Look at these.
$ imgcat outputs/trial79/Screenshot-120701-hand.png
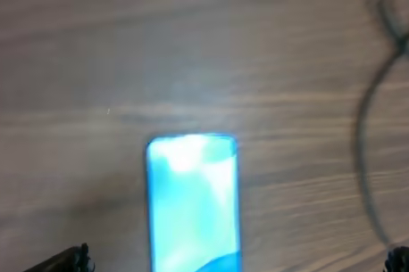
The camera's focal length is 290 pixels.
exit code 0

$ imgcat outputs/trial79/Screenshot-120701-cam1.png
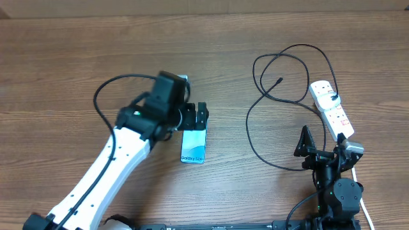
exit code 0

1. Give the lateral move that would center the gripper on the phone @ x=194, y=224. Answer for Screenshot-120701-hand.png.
2.9 centimetres left
